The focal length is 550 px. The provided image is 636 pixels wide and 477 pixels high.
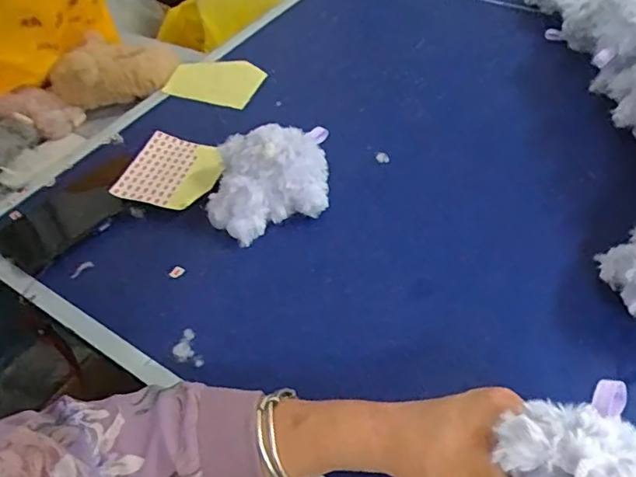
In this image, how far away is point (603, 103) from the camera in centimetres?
66.1

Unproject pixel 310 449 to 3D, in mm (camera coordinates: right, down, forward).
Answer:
(-5, 136, 356)

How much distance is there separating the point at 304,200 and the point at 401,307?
142mm

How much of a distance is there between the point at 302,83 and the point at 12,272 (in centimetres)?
39.9

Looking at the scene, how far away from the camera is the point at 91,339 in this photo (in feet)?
1.602

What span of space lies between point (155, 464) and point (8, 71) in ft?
1.801

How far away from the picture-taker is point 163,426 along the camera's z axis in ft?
1.220

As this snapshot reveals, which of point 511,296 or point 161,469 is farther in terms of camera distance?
point 511,296

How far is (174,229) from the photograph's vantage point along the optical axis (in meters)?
0.558

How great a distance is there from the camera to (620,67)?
0.641 m

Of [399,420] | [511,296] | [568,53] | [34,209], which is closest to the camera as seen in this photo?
[399,420]

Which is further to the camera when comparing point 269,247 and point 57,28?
point 57,28

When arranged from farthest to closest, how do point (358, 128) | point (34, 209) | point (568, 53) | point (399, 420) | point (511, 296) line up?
1. point (568, 53)
2. point (358, 128)
3. point (34, 209)
4. point (511, 296)
5. point (399, 420)

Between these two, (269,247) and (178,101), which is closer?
(269,247)

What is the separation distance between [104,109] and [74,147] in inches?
2.51

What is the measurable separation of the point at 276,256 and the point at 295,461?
0.220 metres

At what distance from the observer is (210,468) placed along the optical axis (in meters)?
0.363

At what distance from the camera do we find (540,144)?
2.063 feet

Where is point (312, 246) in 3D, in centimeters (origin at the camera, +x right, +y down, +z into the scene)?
(-0.6, 0.8, 54.6)

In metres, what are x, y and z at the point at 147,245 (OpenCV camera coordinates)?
(-0.169, 0.007, 0.545)

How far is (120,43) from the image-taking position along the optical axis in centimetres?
74.2

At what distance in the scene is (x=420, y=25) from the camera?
780 mm

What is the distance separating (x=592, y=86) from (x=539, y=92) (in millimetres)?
63
